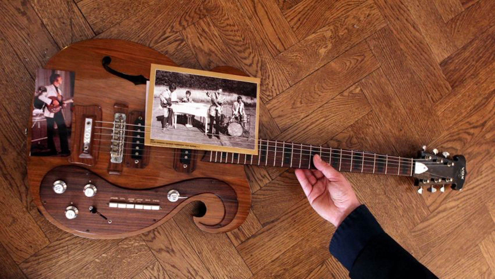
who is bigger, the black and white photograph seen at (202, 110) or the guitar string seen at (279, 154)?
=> the guitar string
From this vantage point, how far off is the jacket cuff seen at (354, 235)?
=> ~0.931 m
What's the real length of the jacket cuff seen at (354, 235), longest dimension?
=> ~0.126 m
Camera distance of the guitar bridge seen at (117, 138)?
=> ~0.857 m
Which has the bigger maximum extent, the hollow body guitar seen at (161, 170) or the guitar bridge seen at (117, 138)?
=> the hollow body guitar
